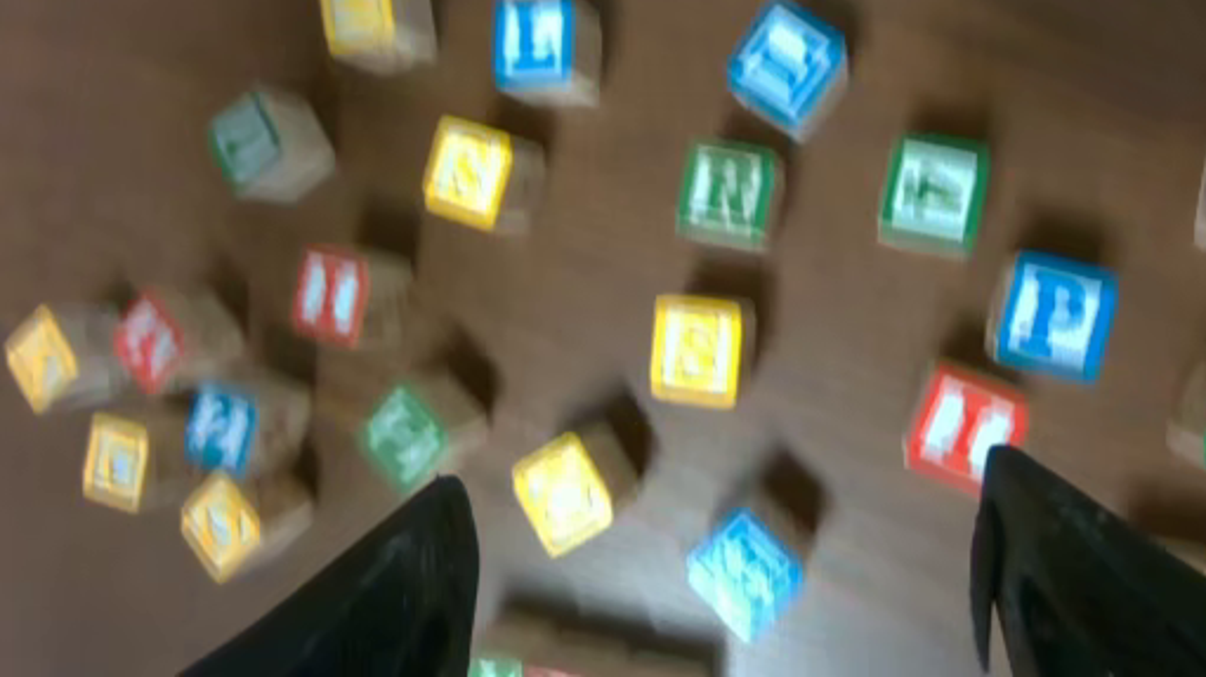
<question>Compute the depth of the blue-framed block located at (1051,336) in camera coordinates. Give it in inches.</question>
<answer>9.1 in</answer>
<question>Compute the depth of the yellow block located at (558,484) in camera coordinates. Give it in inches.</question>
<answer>10.5 in</answer>
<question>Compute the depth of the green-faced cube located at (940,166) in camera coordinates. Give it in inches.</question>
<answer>9.5 in</answer>
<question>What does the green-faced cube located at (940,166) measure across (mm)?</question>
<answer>30 mm</answer>
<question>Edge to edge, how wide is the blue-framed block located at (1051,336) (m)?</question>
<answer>0.031 m</answer>
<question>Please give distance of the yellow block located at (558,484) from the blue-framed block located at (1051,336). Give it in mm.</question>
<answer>170 mm</answer>
